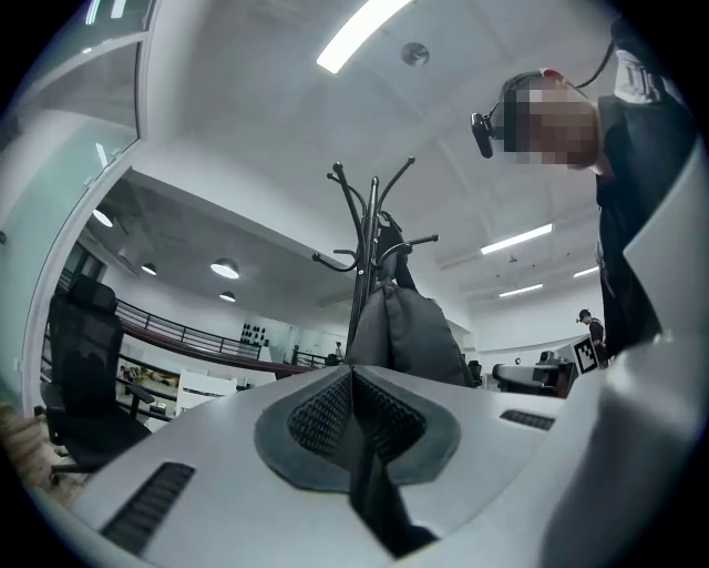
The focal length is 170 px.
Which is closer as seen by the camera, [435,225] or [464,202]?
[464,202]

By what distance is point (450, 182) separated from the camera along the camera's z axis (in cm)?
226.3

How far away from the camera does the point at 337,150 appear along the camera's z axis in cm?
203.8

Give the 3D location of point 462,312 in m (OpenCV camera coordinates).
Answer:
(3.559, 0.921, 4.783)

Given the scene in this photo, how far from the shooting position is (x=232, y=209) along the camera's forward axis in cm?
130.0

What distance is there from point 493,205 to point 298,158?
3384 millimetres

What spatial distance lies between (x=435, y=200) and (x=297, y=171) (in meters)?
2.320

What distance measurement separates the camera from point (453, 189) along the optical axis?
92.53 inches

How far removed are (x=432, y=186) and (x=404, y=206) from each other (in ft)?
2.020

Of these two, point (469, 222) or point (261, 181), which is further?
point (469, 222)

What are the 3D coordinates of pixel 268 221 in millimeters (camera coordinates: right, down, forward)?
(-832, -624, 1514)

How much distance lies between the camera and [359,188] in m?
2.604

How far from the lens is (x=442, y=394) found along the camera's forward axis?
2.58 inches

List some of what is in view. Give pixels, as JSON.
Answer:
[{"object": "bag", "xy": [410, 327]}]

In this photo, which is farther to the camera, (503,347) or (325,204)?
(503,347)

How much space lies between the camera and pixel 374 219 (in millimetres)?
464

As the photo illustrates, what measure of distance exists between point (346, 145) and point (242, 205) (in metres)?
1.673

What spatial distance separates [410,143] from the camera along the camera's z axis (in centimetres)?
188.6
